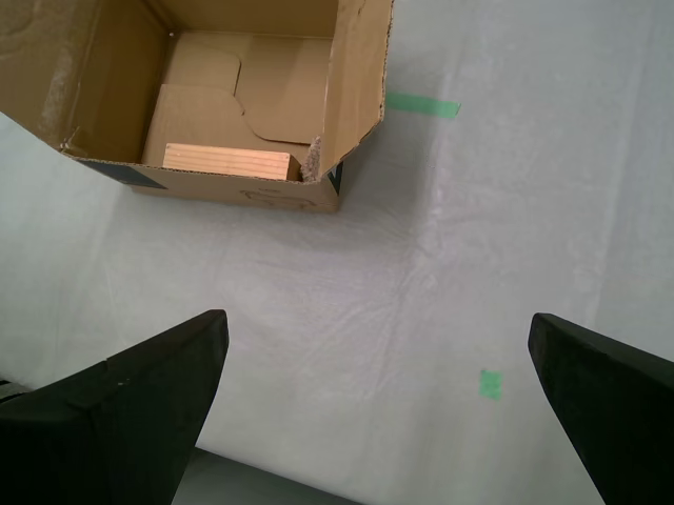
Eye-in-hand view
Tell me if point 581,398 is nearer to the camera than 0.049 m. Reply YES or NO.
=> NO
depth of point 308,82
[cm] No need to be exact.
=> I'd say 41 cm.
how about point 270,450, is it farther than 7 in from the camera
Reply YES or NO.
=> YES
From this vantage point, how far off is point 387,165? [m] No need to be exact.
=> 0.39 m, roughly.
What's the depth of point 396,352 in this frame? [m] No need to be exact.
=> 0.36 m or so.
